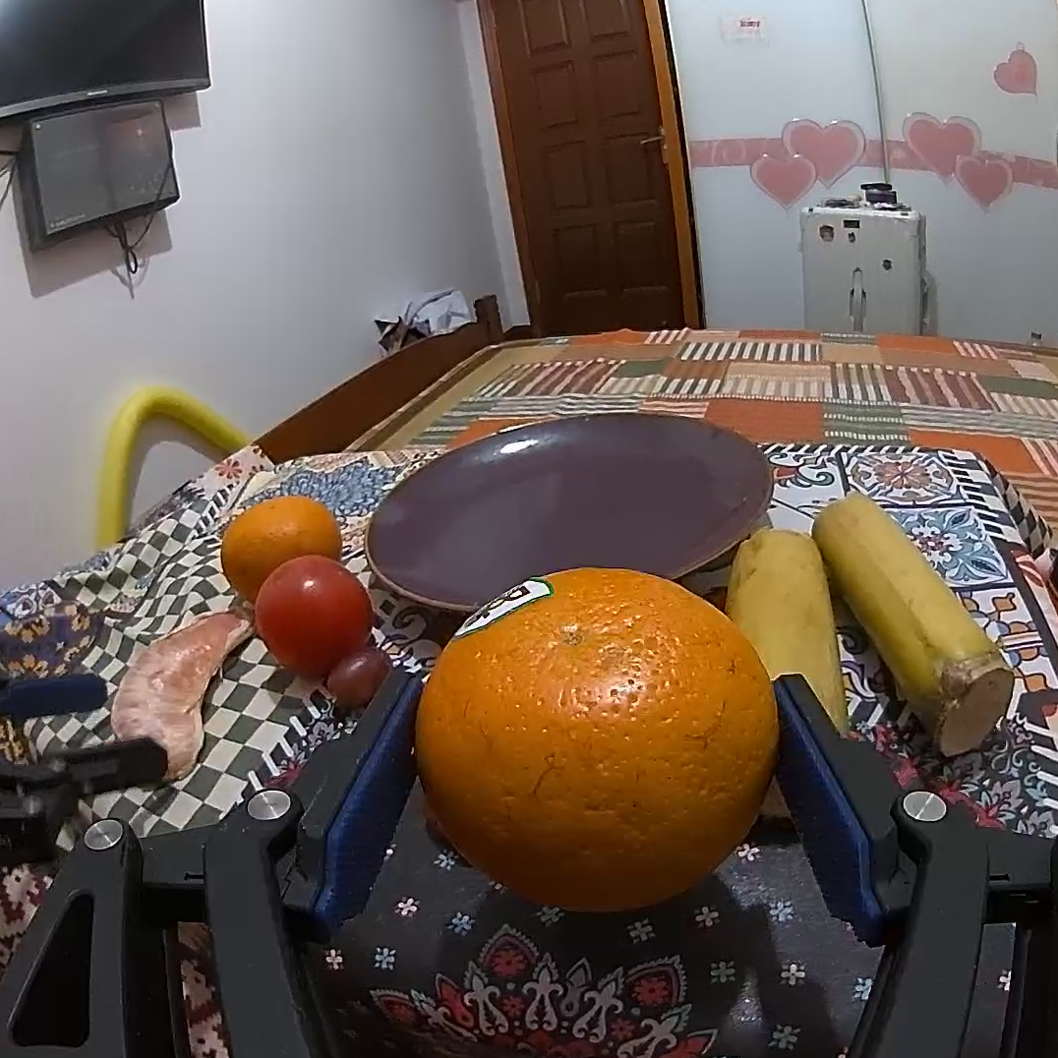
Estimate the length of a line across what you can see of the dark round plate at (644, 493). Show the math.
True size ≈ 19.1 cm
Edges: (367, 537), (770, 475)
Size in pixels = sqrt((770 - 367)^2 + (537 - 475)^2) = 408 px
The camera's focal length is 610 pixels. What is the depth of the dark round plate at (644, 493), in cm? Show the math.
Distance = focal length * true size / size in pixels = 610 * 19.1 / 408 = 28.6 cm
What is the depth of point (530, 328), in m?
2.969
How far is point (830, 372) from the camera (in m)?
1.008
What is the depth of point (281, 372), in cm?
154.4
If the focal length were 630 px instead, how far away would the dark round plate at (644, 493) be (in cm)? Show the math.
Distance = focal length * true size / size in pixels = 630 * 19.1 / 408 = 29.5 cm
